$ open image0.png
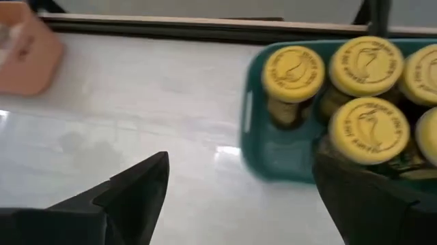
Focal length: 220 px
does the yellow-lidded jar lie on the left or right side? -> right
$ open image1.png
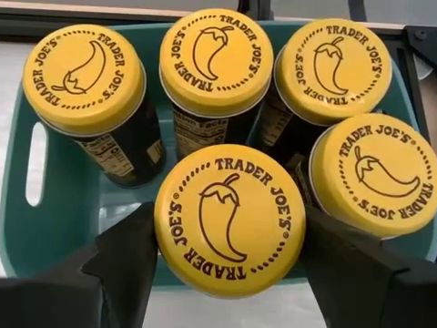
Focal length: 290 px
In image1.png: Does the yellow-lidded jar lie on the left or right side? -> left
